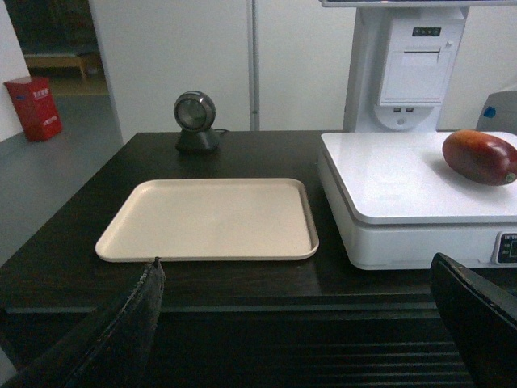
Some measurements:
(1) Please say whether the mango lies to the right of the robot's hand. True or false?
Solution: True
(2) What is the projected distance from the fingertips to the mango along the approach direction in centimetres?
Solution: 28.2
